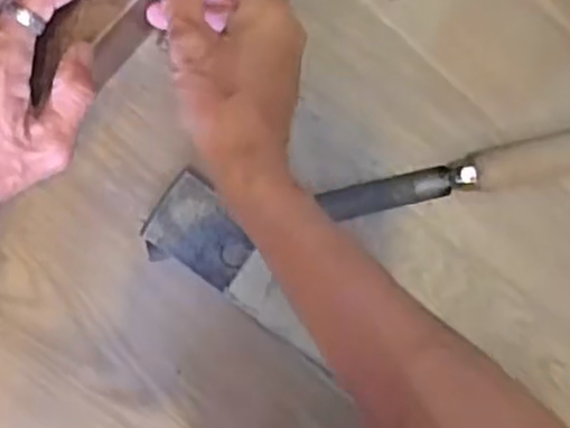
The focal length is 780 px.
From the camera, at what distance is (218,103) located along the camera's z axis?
388 millimetres

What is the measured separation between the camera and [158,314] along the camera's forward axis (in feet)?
1.68

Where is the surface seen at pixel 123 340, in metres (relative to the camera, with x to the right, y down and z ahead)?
(-0.106, 0.083, 0.515)

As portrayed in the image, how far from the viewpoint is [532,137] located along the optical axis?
0.51 meters

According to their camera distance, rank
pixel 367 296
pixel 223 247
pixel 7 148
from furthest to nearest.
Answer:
pixel 223 247 → pixel 7 148 → pixel 367 296

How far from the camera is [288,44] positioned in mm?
400

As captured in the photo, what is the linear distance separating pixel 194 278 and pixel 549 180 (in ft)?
0.79

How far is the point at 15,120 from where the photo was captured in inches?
15.42

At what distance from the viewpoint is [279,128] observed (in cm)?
39.6

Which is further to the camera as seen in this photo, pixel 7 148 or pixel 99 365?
pixel 99 365

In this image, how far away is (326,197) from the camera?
0.50 metres

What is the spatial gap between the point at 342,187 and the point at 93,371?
0.20m

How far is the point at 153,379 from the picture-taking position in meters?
0.52

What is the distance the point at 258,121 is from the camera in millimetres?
387

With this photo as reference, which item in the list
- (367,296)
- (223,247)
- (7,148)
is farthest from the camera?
(223,247)

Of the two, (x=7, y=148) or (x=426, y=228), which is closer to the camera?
(x=7, y=148)

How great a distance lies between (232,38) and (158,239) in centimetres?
16.5

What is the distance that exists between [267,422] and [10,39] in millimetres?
284

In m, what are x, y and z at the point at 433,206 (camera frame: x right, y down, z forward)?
(0.099, -0.005, 0.514)

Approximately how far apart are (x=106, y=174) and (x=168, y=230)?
55mm

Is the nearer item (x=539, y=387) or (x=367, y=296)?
(x=367, y=296)

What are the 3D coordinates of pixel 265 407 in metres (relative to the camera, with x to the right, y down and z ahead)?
(-0.012, 0.126, 0.511)

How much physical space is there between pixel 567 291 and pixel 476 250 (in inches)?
2.80
